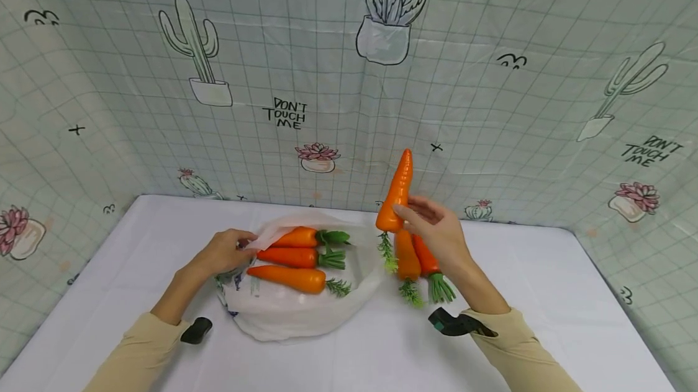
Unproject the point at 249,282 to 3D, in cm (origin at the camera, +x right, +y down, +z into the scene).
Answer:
(-18.0, 17.5, 54.6)

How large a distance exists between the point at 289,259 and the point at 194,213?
25.3 centimetres

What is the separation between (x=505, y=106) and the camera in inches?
18.42

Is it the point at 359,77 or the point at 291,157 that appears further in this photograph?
the point at 291,157

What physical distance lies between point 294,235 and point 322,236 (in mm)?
53

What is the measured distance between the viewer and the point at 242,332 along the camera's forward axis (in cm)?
49.0

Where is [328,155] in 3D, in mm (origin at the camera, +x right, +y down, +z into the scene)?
(-38, -84, 557)

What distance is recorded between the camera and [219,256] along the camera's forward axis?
1.506ft

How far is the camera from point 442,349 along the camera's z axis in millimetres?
502

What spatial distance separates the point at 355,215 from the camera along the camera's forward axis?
0.680 meters

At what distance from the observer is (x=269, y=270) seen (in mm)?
545

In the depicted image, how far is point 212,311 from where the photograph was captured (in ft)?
1.649

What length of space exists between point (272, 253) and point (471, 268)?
0.341 metres

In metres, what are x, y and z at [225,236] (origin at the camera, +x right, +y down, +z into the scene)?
(-0.206, 0.074, 0.499)

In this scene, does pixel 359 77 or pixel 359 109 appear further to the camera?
pixel 359 109

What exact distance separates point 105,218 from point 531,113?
773mm

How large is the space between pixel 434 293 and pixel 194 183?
0.542 meters

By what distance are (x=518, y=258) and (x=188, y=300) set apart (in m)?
0.627

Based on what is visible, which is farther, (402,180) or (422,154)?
(422,154)

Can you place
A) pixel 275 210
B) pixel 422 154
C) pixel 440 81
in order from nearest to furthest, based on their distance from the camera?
pixel 440 81, pixel 422 154, pixel 275 210

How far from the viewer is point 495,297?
1.280ft

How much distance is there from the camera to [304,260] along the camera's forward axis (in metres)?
0.558

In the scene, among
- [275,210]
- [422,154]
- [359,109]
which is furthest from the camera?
[275,210]
